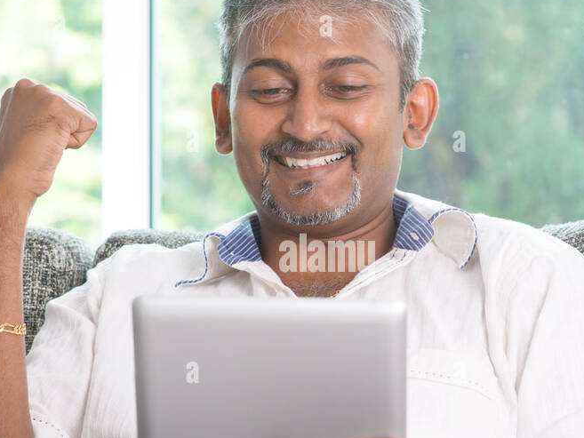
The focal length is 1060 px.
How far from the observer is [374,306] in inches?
36.6

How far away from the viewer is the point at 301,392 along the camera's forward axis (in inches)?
36.7

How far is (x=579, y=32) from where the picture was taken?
251 cm

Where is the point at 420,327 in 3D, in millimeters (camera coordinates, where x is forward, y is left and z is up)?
(1339, -163, -138)

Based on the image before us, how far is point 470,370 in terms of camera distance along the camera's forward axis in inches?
50.5

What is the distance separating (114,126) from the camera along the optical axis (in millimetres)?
2785

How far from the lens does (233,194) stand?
2754mm

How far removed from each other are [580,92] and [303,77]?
127cm

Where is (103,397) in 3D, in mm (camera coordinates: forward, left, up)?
(1358, 242, -230)

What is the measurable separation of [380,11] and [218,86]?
28 centimetres

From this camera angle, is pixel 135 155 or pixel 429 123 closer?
pixel 429 123

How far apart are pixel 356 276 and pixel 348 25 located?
1.12 feet

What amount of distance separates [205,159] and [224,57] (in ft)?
4.02

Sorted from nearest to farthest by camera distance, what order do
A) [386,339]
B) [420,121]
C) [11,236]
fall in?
[386,339], [11,236], [420,121]

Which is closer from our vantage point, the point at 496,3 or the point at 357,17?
the point at 357,17

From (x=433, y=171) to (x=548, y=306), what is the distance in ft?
4.47

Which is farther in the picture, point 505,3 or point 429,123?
point 505,3

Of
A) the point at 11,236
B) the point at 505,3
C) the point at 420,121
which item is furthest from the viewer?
the point at 505,3

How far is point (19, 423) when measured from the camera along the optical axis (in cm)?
126

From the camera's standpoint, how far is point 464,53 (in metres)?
2.58

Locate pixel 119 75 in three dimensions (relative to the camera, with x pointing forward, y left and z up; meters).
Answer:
(2.78, 0.44, 0.37)

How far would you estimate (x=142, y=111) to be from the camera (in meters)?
2.81

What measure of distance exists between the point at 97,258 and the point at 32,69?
126 cm
